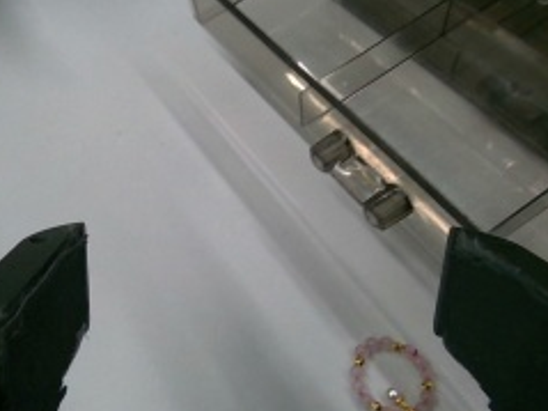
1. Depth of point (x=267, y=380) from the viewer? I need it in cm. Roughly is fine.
17 cm
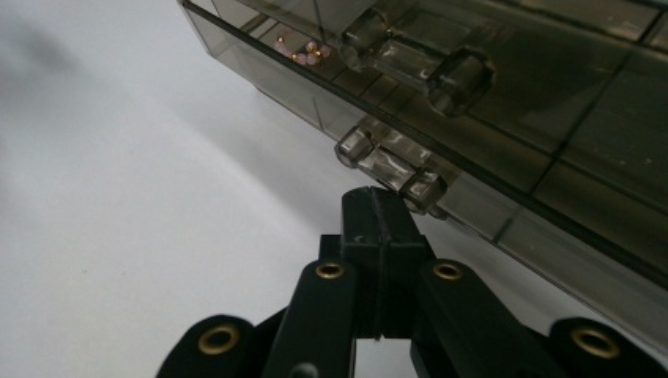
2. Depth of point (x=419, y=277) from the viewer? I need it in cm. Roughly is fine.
7 cm
